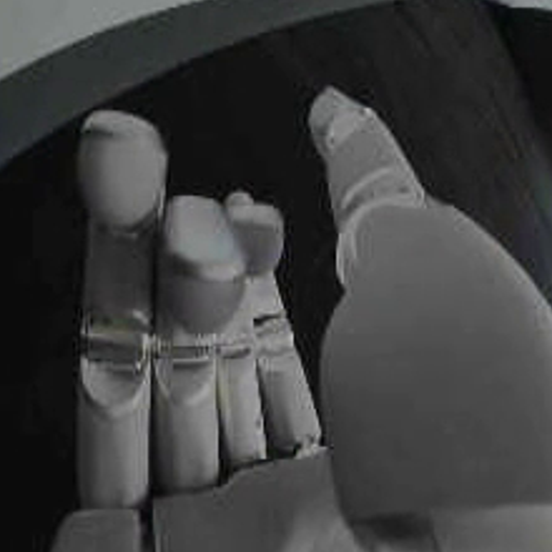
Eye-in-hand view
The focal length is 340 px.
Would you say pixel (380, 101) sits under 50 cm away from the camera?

No

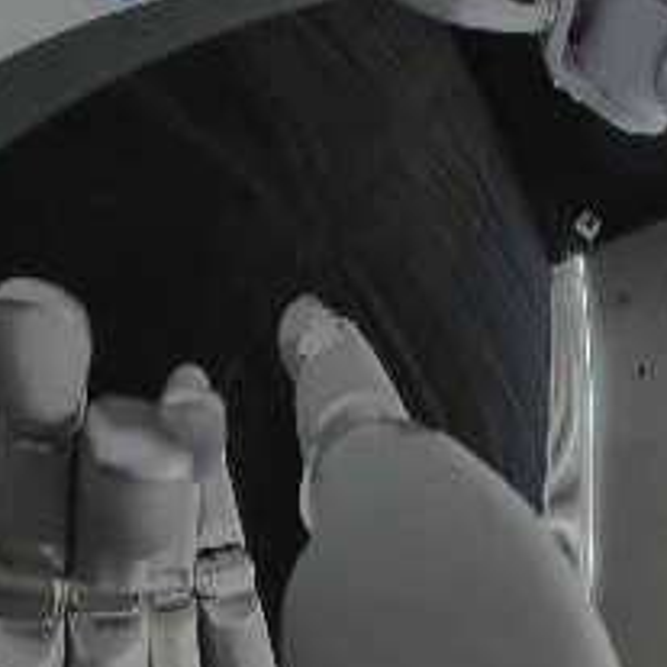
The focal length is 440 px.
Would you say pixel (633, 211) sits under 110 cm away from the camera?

No

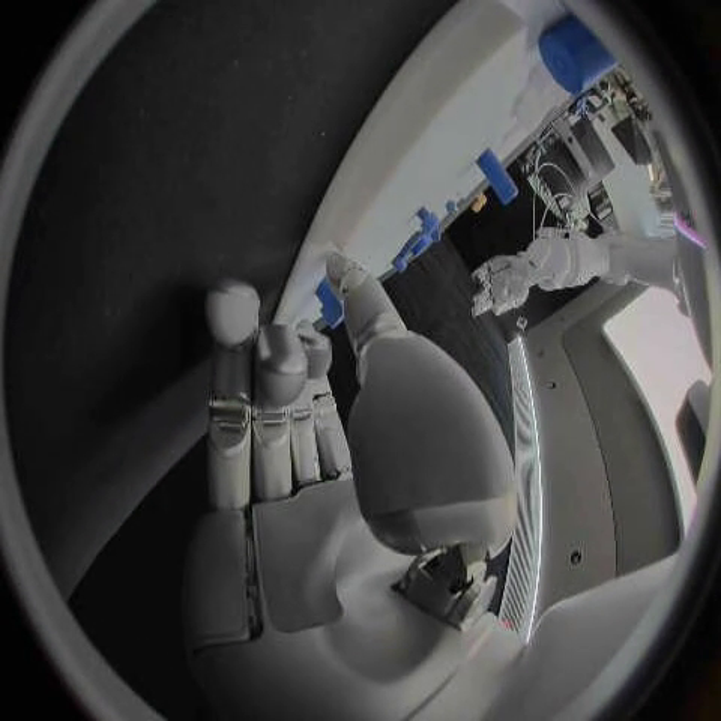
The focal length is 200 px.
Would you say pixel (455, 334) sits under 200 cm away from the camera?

Yes

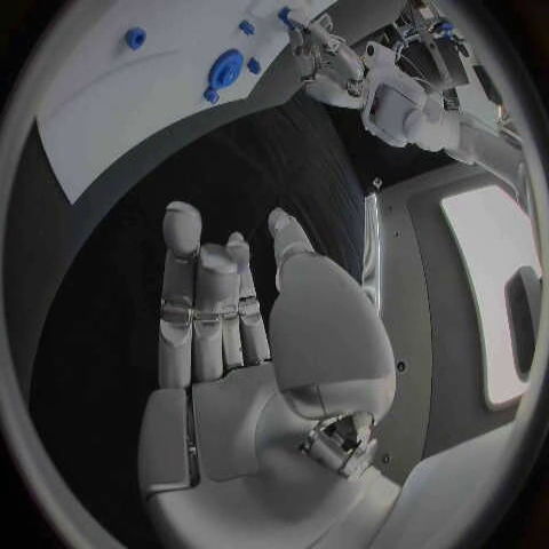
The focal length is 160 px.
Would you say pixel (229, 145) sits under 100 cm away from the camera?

Yes

